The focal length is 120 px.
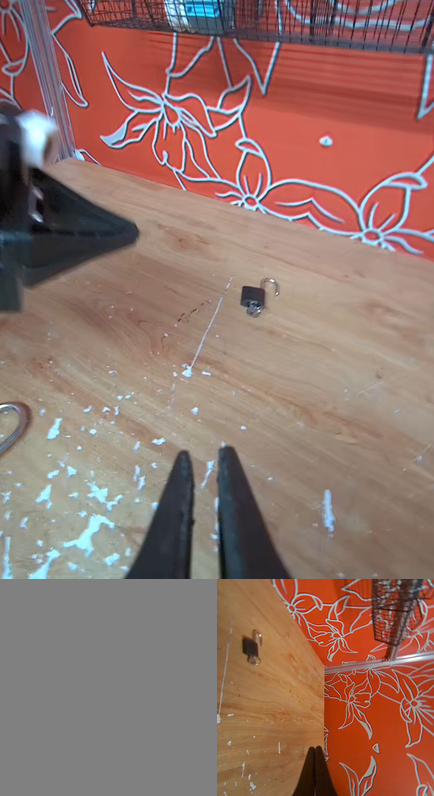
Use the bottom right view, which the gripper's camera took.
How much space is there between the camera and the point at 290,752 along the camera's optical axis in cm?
35.7

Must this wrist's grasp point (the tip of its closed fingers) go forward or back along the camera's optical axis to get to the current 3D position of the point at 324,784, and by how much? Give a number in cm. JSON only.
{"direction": "back", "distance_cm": 3.1}

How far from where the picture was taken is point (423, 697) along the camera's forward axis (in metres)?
0.65

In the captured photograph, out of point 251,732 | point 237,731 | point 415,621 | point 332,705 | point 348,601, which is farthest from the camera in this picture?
point 332,705

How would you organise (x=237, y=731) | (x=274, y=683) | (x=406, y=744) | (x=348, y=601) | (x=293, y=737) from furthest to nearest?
(x=406, y=744) > (x=348, y=601) > (x=293, y=737) > (x=274, y=683) > (x=237, y=731)

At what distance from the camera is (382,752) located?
0.63m

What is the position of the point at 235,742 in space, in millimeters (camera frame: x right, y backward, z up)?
(-158, -202, -90)

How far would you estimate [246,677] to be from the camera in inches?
9.14

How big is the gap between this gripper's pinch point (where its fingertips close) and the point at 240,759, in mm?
197

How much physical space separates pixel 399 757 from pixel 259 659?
70.1cm

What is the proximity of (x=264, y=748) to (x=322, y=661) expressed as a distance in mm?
592

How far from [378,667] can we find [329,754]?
0.55 metres

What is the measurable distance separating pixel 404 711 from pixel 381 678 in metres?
0.20

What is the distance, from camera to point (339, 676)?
2.706ft

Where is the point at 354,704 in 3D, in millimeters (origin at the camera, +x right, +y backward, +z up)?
(170, -743, -91)

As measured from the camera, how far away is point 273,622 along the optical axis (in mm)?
323

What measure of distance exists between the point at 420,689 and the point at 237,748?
788 millimetres

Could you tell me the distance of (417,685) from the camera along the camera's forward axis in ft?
2.22

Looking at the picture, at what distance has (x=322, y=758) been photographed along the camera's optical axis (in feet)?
0.27

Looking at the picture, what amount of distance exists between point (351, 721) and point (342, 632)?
1.482ft

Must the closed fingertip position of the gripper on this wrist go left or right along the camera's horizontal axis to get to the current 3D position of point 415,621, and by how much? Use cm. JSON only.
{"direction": "right", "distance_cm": 36.2}

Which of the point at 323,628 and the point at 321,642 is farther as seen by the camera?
the point at 321,642

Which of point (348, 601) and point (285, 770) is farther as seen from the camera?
point (348, 601)

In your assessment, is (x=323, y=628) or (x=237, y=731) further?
(x=323, y=628)

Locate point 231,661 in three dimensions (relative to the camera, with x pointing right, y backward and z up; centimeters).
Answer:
(-17.1, -20.4, 4.4)

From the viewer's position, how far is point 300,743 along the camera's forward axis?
16.24 inches

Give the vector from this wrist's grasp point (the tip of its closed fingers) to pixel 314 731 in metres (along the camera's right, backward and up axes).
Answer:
(-0.040, -0.443, -0.133)
